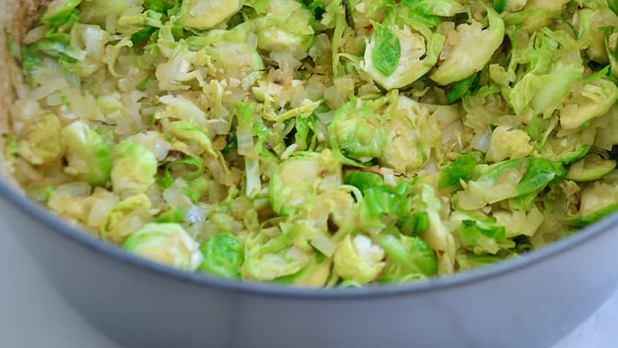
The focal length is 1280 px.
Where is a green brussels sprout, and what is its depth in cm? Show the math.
Position in the image: (509, 182)
Edge pixels: (456, 199), (561, 165)
Span in pixels = √((561 − 456)² + (199 − 165)²) = 110 px
Actual span ≈ 3.7 cm
Depth = focal length × actual span / span in pixels = 1280 × 3.7 / 110 = 43.1 cm
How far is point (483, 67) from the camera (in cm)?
45.9
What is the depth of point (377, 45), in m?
0.45
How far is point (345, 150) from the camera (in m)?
0.43
